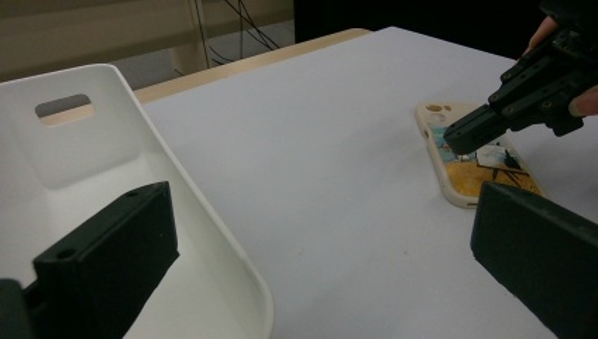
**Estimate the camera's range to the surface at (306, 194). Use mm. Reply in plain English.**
From where the picture was taken, the surface at (306, 194) is about 277 mm away.

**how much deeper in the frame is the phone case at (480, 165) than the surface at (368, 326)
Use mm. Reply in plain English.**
How much farther the phone case at (480, 165) is than the surface at (368, 326) from the camera: 92 mm.

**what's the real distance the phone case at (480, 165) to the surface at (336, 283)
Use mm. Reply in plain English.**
From the phone case at (480, 165) to the surface at (336, 283) it is 178 mm.

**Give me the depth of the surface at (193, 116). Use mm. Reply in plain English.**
The range from the camera to the surface at (193, 116) is 379 mm.

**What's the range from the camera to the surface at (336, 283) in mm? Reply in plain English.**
The estimated depth of the surface at (336, 283) from the camera is 211 mm.

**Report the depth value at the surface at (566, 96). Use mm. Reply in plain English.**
The distance from the camera to the surface at (566, 96) comes out to 201 mm.

